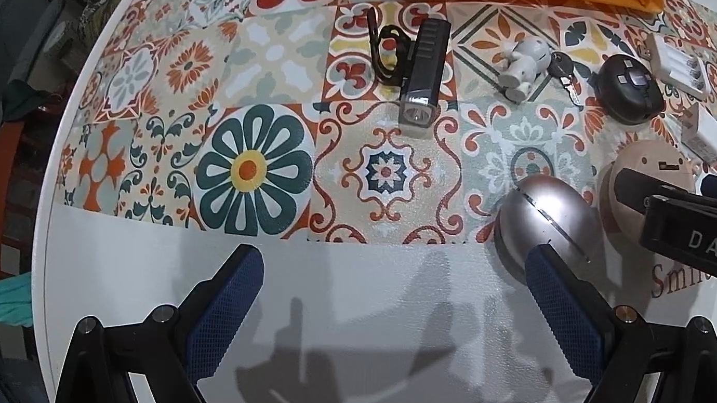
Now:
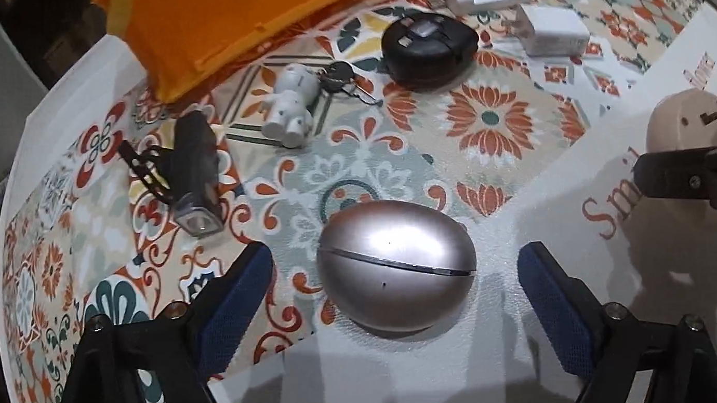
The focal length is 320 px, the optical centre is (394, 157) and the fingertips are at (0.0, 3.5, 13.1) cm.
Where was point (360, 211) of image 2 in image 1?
[553, 182]
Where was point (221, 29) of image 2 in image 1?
out of view
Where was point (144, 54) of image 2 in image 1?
out of view
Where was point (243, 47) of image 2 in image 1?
out of view
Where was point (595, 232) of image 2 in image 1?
[651, 288]
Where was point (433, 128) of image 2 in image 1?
[605, 151]
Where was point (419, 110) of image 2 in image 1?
[602, 131]
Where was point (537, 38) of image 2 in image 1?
[695, 136]
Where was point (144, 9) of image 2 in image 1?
out of view
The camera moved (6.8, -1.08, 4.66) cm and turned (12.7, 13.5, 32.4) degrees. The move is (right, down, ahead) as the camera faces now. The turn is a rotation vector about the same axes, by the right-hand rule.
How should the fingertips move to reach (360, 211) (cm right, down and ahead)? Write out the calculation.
In image 1: (553, 182)
Lens distortion: too large to triangulate
Depth by eye ≈ 12.5 cm
Right of the camera = (x − centre x) × depth / focal length = (360 − 394) × 12.5 / 320 = -1.3 cm
Down from the camera = (y − centre y) × depth / focal length = (211 − 157) × 12.5 / 320 = 2.1 cm
Offset = (right, down, depth) − fingertips = (-1.3, 2.1, 12.5) − (0.0, 3.5, 13.1) = (-1.3, -1.4, -0.6) cm
Between the fingers? maybe
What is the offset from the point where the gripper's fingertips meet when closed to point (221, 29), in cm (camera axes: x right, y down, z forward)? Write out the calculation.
In image 1: out of view, so can't triangulate
Depth by eye ≈ 20.3 cm
Right of the camera ≈ -13.1 cm
Down from the camera ≈ -9.7 cm
Offset = (right, down, depth) − fingertips = (-13.1, -9.7, 20.3) − (0.0, 3.5, 13.1) = (-13.1, -13.2, 7.2) cm
Between the fingers? no
